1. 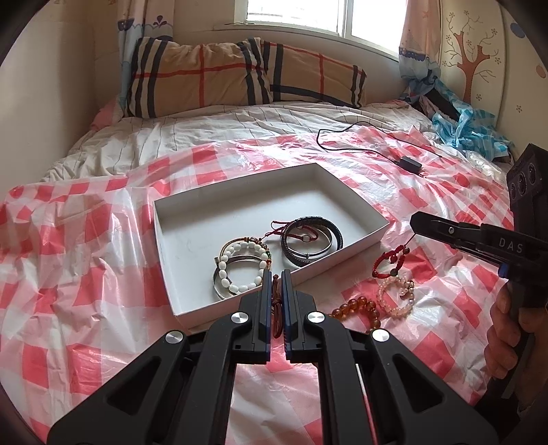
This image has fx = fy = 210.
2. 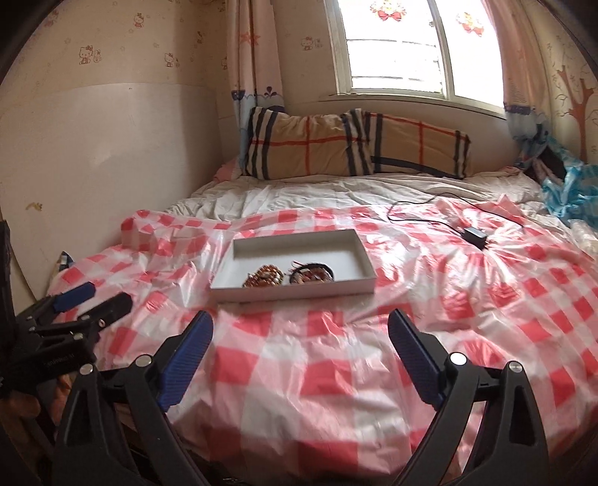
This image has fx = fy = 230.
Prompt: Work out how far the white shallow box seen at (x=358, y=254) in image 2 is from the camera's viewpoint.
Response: 19.0 inches

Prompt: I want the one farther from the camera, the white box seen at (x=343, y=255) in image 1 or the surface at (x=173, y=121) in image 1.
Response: the surface at (x=173, y=121) in image 1

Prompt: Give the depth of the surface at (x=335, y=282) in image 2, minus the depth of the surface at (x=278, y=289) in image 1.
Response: 9.9 inches

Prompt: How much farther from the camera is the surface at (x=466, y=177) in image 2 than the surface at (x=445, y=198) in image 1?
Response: 22.7 inches

